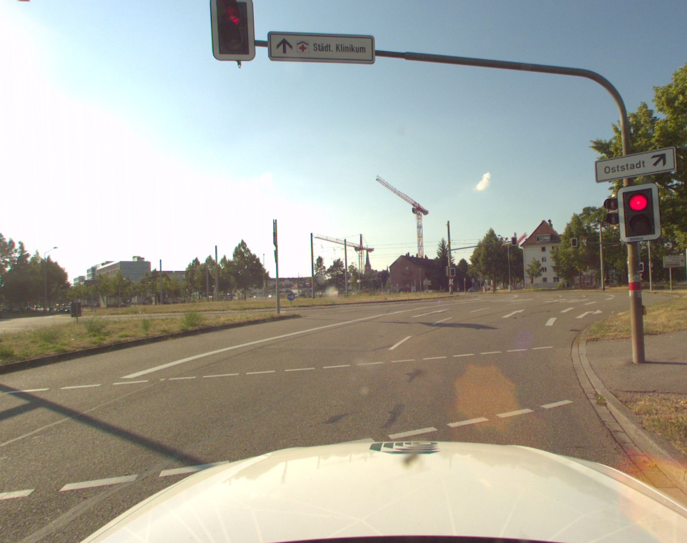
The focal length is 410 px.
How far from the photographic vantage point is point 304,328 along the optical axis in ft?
53.6

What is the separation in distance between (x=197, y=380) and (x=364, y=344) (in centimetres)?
475

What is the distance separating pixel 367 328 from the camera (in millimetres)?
15765

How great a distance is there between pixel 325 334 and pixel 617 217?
61233 mm

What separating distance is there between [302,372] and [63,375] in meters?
4.64

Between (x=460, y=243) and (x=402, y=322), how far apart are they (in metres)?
32.4

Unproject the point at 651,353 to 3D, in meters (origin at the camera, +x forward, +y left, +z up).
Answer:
(7.47, -6.16, -1.61)

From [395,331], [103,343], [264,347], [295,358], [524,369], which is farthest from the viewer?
[395,331]

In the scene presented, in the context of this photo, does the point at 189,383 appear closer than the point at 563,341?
Yes

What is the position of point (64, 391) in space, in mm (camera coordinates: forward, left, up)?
(6980, 4234, -1842)

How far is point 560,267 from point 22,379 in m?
76.7

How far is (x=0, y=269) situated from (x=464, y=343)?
2811 inches

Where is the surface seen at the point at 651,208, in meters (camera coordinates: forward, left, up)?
(14.13, -11.55, 2.34)

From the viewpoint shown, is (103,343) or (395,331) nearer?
(103,343)

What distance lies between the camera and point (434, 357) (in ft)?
27.9

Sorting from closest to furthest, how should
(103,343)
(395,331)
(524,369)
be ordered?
(524,369) → (103,343) → (395,331)

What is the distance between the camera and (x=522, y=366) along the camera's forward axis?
23.9 feet

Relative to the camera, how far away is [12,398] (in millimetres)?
6763

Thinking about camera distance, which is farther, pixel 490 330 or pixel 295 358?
pixel 490 330

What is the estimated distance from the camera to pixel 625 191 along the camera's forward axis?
601 inches

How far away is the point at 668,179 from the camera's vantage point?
14.4 meters

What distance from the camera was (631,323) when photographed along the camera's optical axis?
11978mm

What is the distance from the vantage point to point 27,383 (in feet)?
26.1
